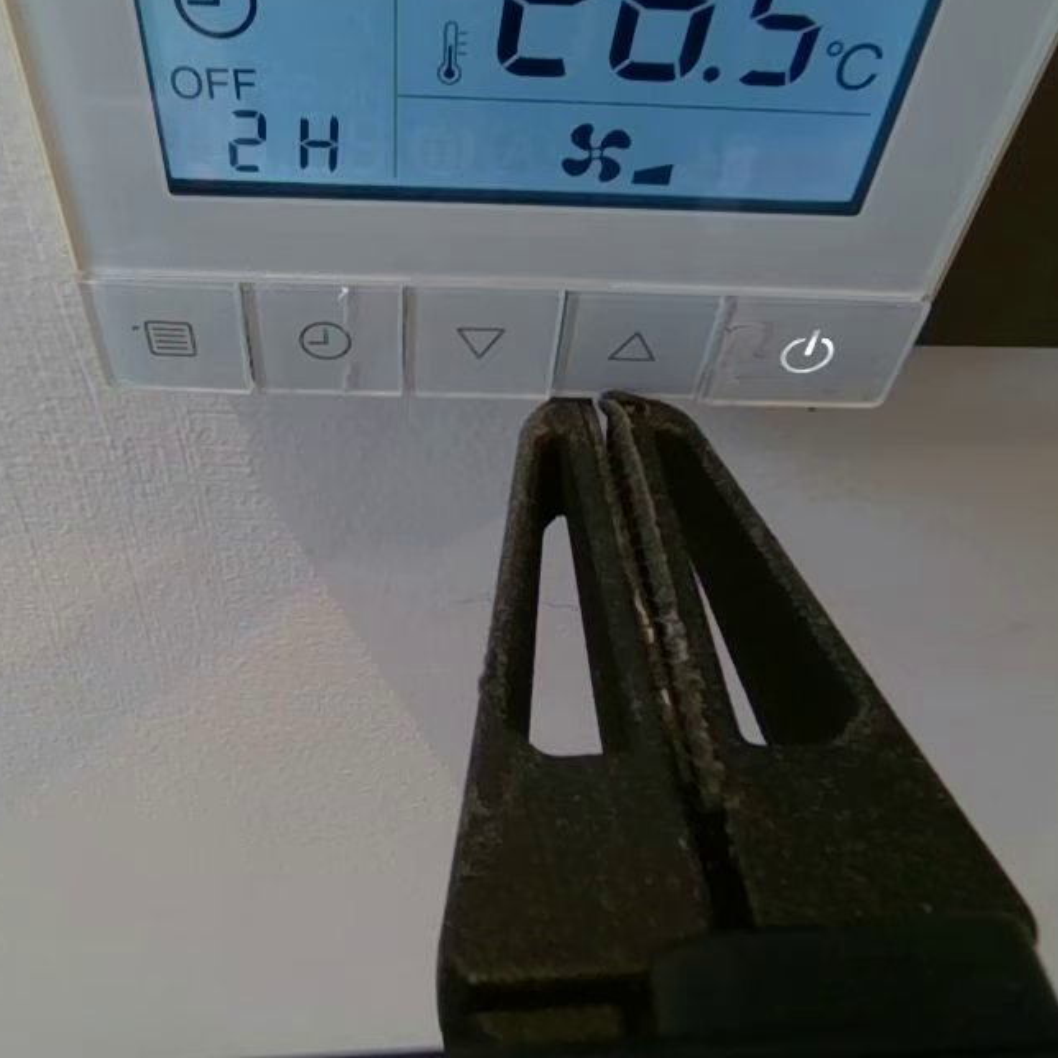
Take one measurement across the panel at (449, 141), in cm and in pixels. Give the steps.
True size ≈ 8.6 cm
Edges: (45, 141), (1009, 141)
Size in pixels = 1009 - 45 = 964 px
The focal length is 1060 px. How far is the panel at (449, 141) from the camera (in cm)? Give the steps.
Depth = focal length × true size / size in pixels = 1060 × 8.6 / 964 = 9.5 cm
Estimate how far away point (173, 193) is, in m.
0.097
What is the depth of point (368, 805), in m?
0.217
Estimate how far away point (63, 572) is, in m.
0.163
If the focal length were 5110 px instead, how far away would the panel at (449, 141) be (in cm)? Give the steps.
Depth = focal length × true size / size in pixels = 5110 × 8.6 / 964 = 45.6 cm
